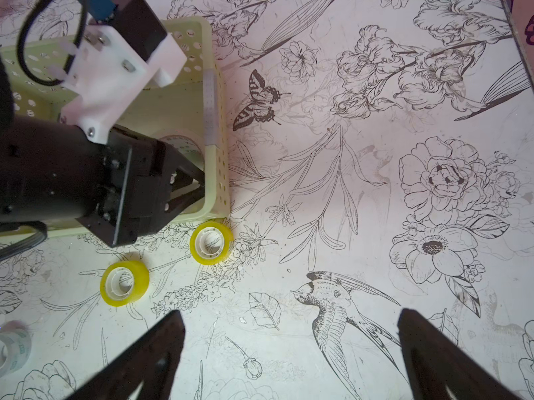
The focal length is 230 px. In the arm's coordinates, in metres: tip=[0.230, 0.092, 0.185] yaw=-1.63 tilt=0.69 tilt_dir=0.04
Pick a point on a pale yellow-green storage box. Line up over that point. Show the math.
Pale yellow-green storage box: at (188, 104)
Where the gripper would land: (305, 276)
Offset right in the picture ≈ -0.164 m
Offset up in the picture ≈ 0.216 m
Picture right, in the arm's axes = (cos(yaw), sin(yaw)) = (cos(-1.63), sin(-1.63)) = (-0.059, -0.998)
Picture up, in the arm's axes = (-sin(yaw), cos(yaw)) = (0.998, -0.059)
Move = offset right × picture right + offset up × picture up = -0.164 × (-0.059, -0.998) + 0.216 × (0.998, -0.059) = (0.225, 0.151) m
Target = tip + move = (0.230, 0.092) + (0.225, 0.151) = (0.455, 0.243) m
Distance to move = √(0.225² + 0.151²) = 0.271 m
Lined up before the move (within 0.02 m)? 0.271 ≥ 0.02, so no
